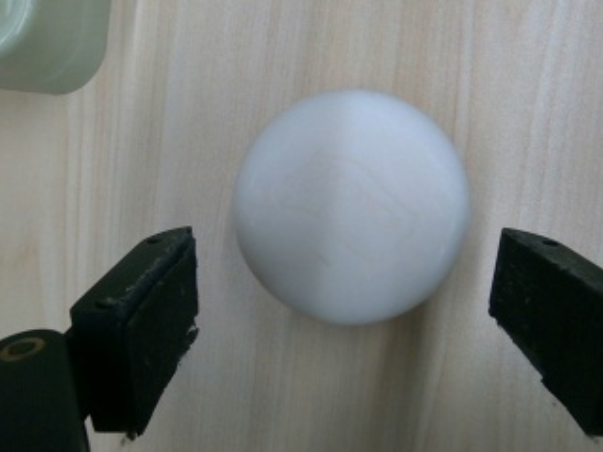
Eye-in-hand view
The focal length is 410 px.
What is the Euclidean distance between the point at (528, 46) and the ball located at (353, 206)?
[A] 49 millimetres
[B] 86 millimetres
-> B
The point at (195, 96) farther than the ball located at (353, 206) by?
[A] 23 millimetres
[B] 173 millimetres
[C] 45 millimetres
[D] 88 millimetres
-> C
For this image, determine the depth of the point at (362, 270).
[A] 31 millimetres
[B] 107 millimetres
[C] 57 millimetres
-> B
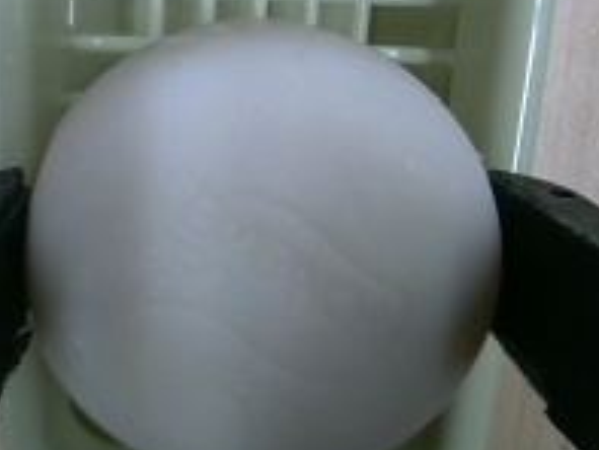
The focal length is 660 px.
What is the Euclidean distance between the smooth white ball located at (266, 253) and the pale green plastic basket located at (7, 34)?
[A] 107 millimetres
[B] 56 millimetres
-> B
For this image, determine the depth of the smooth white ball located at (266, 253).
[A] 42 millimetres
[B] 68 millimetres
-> B
